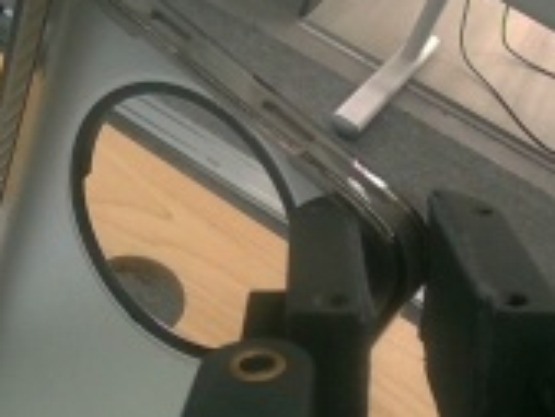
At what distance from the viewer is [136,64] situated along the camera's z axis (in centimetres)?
13.0

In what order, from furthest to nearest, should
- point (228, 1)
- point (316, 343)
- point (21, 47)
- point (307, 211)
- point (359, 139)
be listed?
point (228, 1) → point (359, 139) → point (21, 47) → point (307, 211) → point (316, 343)

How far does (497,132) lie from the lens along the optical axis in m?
1.65

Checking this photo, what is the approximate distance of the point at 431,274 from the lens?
101 mm

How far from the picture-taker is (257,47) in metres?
1.62

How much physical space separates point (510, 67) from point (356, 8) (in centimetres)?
43.4

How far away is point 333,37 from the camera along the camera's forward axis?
1740mm

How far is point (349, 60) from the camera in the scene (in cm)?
169.4

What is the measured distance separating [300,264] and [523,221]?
4.838 feet

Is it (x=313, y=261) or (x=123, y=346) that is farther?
(x=123, y=346)

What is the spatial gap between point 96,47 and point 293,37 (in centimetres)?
160.4

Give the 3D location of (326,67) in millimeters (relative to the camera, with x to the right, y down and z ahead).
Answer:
(116, -326, 1651)

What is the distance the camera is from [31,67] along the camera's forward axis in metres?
0.14

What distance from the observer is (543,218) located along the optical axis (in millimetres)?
1497

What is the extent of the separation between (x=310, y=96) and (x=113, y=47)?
1.45 meters

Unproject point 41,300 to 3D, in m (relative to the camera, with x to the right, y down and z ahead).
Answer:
(-0.055, 0.022, 0.170)

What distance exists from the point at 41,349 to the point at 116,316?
0.03 meters

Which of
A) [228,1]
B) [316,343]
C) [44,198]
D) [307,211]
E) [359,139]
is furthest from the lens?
[228,1]

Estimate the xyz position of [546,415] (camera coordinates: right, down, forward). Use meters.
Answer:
(0.029, 0.022, 0.074)

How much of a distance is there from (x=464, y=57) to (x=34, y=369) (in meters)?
1.78

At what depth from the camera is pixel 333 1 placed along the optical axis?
184.7 centimetres

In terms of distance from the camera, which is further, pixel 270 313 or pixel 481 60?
pixel 481 60

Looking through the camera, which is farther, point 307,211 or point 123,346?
point 123,346
